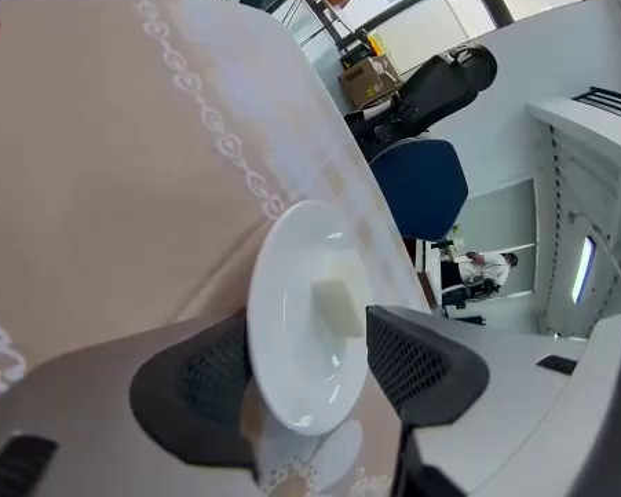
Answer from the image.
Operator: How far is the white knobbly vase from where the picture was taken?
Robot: I don't see the white knobbly vase anywhere in the frame.
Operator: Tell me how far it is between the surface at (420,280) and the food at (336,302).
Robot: The distance is about 1366 millimeters.
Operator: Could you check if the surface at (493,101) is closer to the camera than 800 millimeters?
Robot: no
